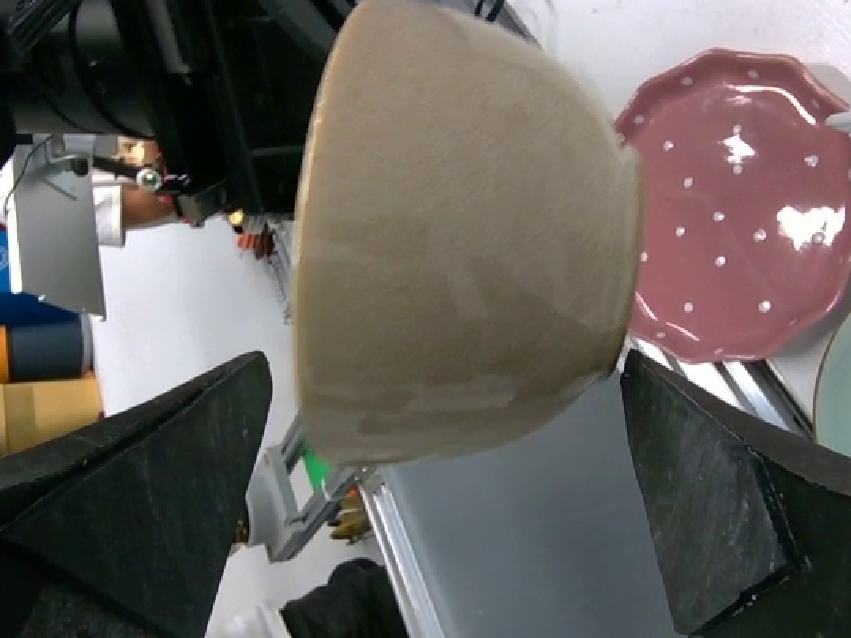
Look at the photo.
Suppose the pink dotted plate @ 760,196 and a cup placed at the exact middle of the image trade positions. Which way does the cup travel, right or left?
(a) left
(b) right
b
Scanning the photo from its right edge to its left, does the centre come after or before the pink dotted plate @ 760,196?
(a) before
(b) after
b
